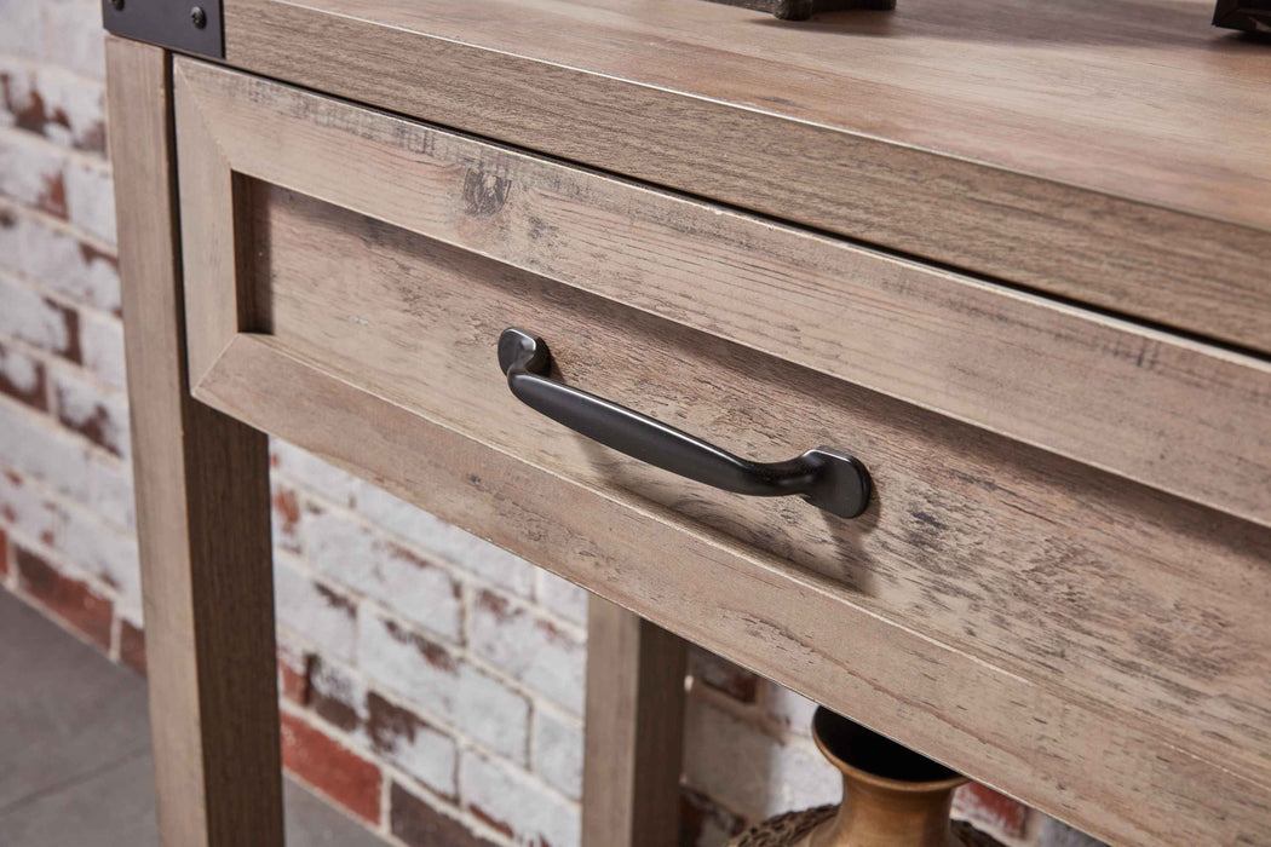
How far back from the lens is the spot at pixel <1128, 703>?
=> 35.5 in
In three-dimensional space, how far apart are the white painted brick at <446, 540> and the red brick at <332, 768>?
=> 12.1 in
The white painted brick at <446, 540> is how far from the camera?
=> 63.1 in
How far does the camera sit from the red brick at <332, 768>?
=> 70.2 in
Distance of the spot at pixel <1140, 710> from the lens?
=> 35.4 in
